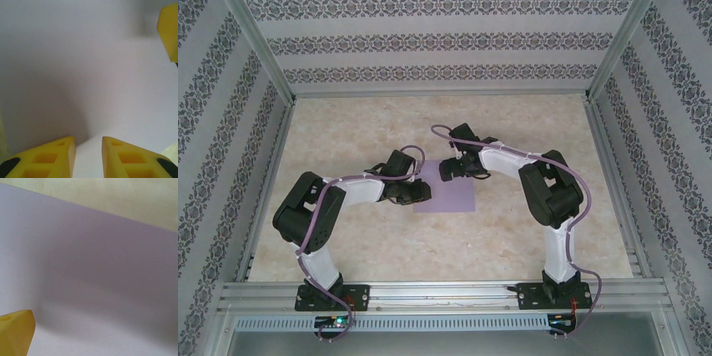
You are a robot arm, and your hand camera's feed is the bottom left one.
Q1. Estimate depth: the sheet @ (103,275). I need it in millimeters.
A1. around 98 millimeters

Q2. Up or down, in the image from the gripper's camera, to point the fingers at the sheet @ (103,275)?
A2. up

Q3. distance left right from fingers to the sheet @ (103,275)? I need it in millimeters.
A3. 5 millimeters left

